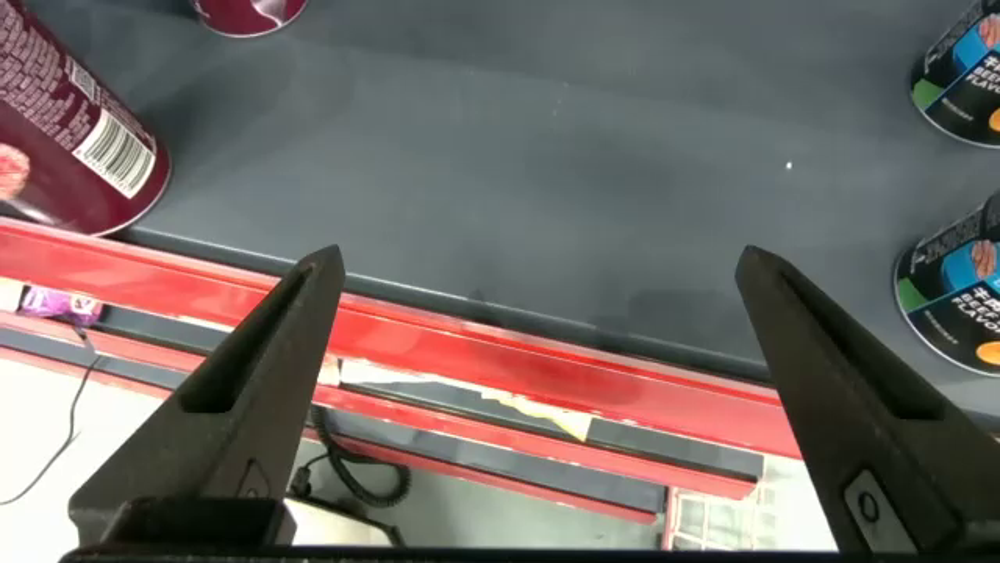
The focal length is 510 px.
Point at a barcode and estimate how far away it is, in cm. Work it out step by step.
Pixel: (113, 154)
Endpoints: (100, 174), (132, 134)
Apparent size = √((132 − 100)² + (174 − 134)²) = 51 px
True size ≈ 2.2 cm
Distance = focal length × true size / apparent size = 510 × 2.2 / 51 = 22.0 cm
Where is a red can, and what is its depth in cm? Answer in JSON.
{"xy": [85, 164], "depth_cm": 20.9}
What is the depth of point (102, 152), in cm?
21.4
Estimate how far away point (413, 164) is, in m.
0.25
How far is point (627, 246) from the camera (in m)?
0.23
